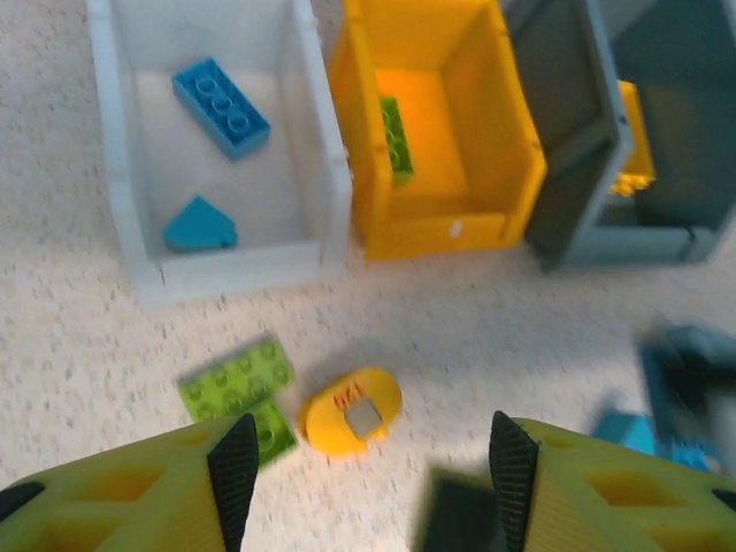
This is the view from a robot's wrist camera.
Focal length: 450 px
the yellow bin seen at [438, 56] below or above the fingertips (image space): above
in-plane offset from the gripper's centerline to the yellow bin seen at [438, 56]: right 2.0 inches, up 2.6 inches
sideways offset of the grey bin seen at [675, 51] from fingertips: right 10.0 inches
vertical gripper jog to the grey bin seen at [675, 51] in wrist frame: up 2.8 inches
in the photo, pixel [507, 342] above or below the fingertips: above
